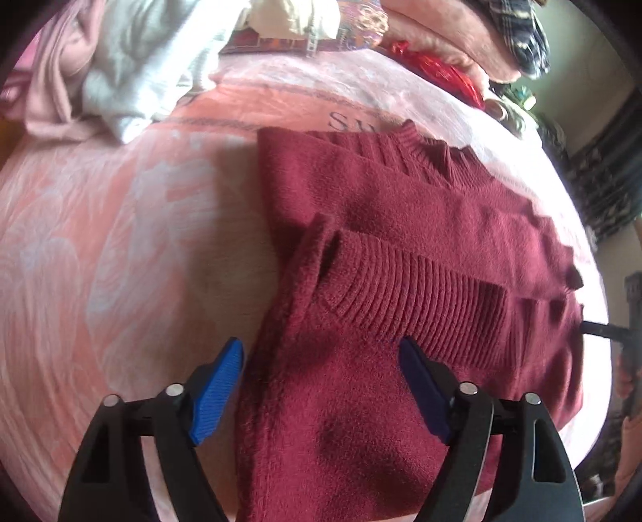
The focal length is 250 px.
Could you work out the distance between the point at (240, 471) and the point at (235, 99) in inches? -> 14.3
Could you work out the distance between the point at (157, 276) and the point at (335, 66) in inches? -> 17.6
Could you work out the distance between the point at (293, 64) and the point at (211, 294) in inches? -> 15.4
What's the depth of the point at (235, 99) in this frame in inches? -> 9.4
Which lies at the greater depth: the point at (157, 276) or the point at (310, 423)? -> point at (157, 276)
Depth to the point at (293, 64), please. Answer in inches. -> 11.9
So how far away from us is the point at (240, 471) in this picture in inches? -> 4.0
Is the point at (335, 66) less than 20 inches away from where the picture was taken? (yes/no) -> Yes.
